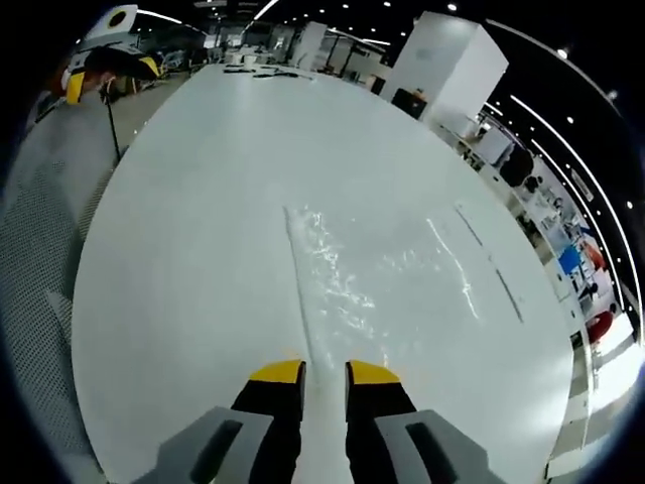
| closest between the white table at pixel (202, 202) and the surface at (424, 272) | The white table at pixel (202, 202) |
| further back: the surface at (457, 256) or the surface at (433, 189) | The surface at (433, 189) |
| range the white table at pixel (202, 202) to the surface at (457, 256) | 32.9 cm |
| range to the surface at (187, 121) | 26.9 cm |
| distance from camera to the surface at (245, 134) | 27.8 cm |
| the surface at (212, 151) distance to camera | 23.2 cm |
